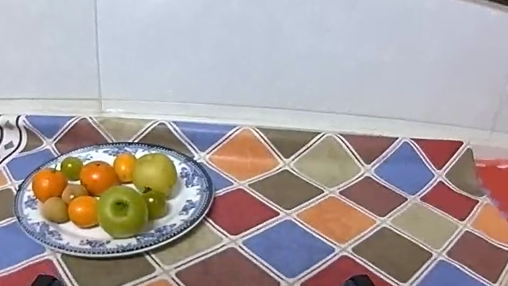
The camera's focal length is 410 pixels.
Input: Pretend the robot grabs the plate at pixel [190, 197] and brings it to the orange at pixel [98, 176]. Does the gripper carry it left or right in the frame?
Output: left
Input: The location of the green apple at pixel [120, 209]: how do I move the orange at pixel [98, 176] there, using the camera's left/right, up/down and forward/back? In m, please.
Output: 0.039 right, 0.028 down and 0.068 back
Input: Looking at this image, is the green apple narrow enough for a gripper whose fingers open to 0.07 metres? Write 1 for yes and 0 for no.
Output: 1
